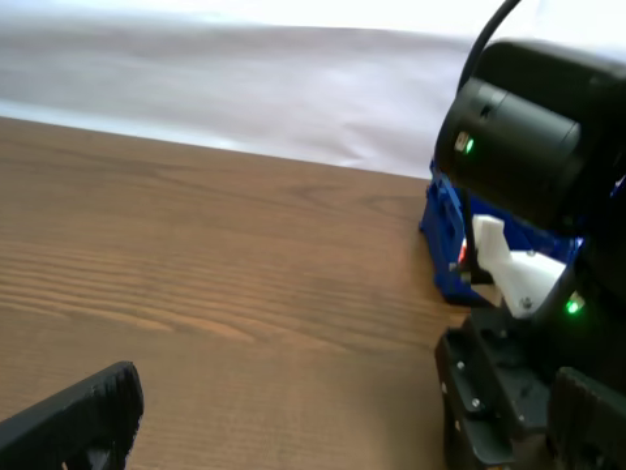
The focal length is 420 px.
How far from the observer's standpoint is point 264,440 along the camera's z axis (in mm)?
255

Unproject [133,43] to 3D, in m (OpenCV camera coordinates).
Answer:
(-0.226, -0.242, 0.546)

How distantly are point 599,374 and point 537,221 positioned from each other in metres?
0.067

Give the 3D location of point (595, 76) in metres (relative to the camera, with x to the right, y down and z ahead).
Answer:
(0.095, -0.053, 0.136)

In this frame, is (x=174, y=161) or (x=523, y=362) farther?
(x=174, y=161)

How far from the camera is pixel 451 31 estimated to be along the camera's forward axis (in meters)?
0.497

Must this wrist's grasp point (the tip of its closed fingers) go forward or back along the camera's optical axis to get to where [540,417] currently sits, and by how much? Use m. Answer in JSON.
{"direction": "forward", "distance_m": 0.070}

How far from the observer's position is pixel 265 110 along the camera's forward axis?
0.571 meters

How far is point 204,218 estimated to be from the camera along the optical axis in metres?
0.454

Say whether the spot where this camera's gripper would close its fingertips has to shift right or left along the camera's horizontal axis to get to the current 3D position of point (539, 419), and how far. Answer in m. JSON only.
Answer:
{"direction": "right", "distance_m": 0.086}

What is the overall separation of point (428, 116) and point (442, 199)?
0.193 meters

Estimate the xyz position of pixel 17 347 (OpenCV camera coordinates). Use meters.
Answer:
(-0.198, 0.076, 0.293)

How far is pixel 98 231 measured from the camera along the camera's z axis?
1.354 ft

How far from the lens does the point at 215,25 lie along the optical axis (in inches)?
20.63

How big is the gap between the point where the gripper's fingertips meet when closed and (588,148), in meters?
0.119

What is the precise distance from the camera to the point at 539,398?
17.3 centimetres

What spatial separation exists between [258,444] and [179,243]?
8.67 inches

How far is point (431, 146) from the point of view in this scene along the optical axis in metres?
0.572

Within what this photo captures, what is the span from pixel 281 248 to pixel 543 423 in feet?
0.965

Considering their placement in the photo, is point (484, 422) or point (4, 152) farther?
point (4, 152)

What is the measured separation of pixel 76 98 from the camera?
1.941ft

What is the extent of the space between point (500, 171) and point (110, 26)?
552 mm

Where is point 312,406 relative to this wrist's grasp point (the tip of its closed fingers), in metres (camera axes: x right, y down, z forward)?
(-0.006, 0.077, 0.181)

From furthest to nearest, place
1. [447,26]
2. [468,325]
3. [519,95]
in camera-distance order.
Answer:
[447,26], [468,325], [519,95]

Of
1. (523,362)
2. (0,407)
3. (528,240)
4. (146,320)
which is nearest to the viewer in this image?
(523,362)

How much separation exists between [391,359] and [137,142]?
46.7 centimetres

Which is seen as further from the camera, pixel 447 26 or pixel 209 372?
pixel 447 26
